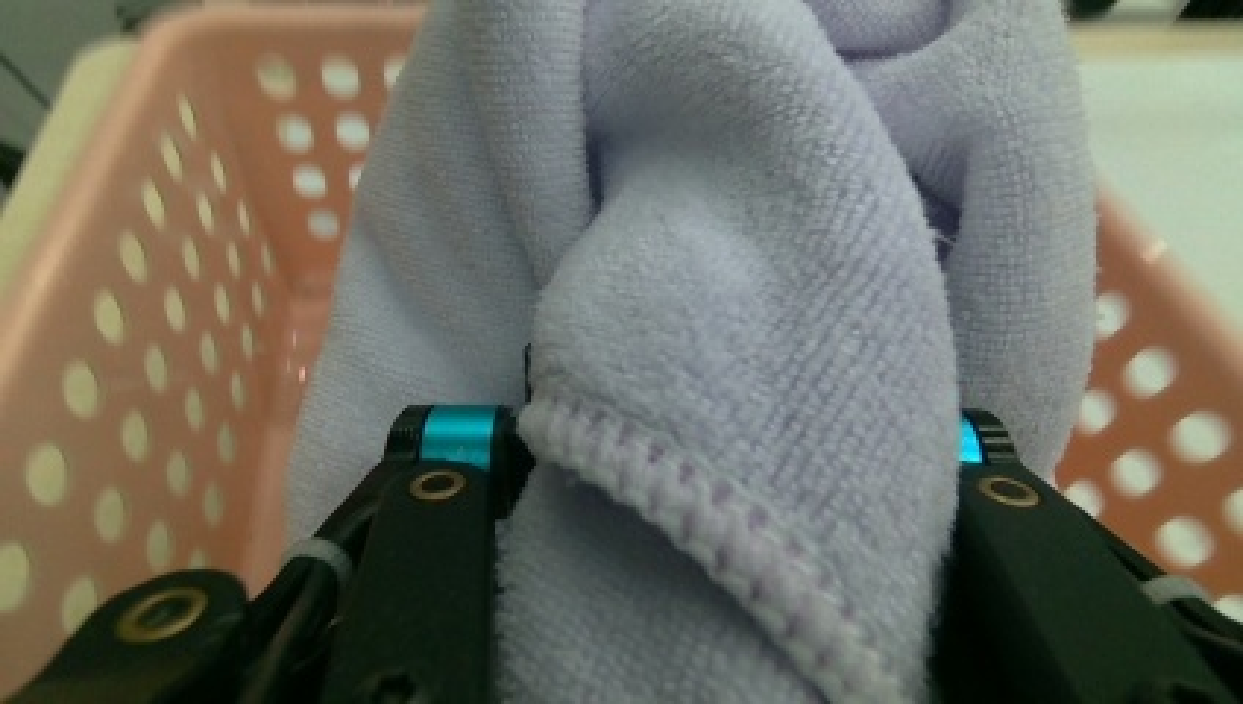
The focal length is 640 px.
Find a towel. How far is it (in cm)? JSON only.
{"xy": [740, 198], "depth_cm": 7.2}
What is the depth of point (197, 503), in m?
0.137
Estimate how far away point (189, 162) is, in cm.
14.6
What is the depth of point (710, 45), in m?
0.072
